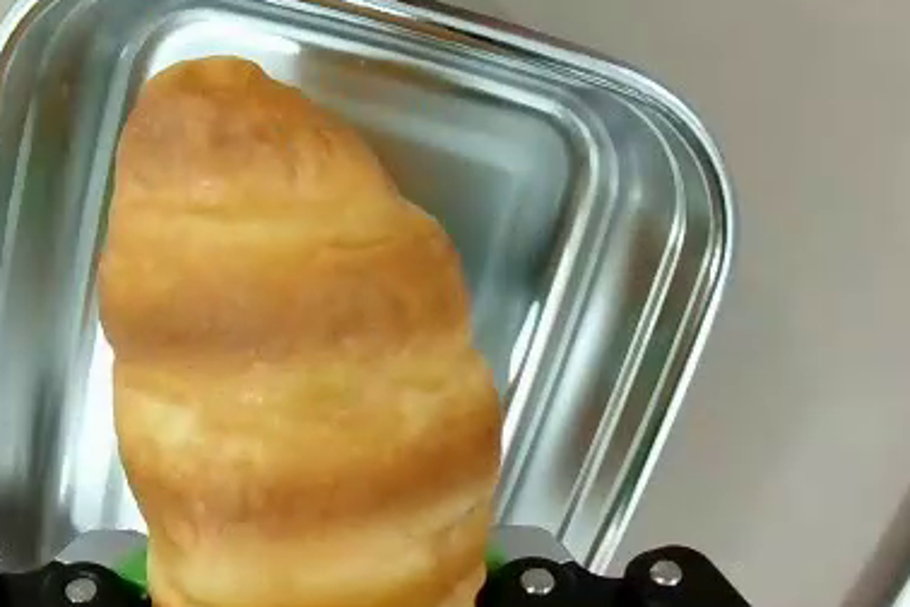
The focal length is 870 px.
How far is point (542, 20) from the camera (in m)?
0.18
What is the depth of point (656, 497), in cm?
20.6
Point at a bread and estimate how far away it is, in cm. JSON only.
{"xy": [309, 405], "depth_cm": 8.9}
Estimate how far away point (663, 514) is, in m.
0.21
